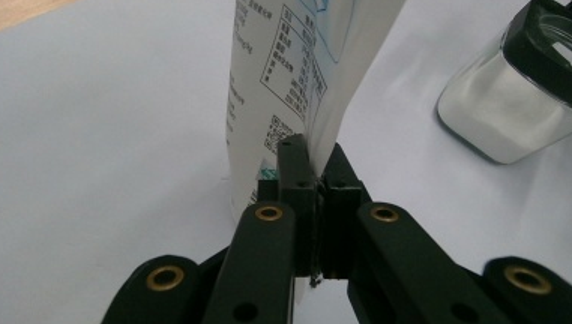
<question>Determine the distance from pixel <83, 246> to pixel <69, 294>. Report lengths in centimetres. A rough figure will do. Reply in plain English.</question>
<answer>The distance separating pixel <83, 246> and pixel <69, 294> is roughly 2 cm.</answer>
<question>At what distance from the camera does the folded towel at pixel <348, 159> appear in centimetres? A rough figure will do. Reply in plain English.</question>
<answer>There isn't a folded towel in this view.</answer>
<question>Give a pixel on a printed pouch, and its distance along the optical axis in centimetres.</question>
<answer><293, 62>, 11 cm</answer>
<question>Determine whether pixel <218, 53> is positioned farther from the camera than pixel <111, 207>. Yes or no?</question>
<answer>Yes.</answer>
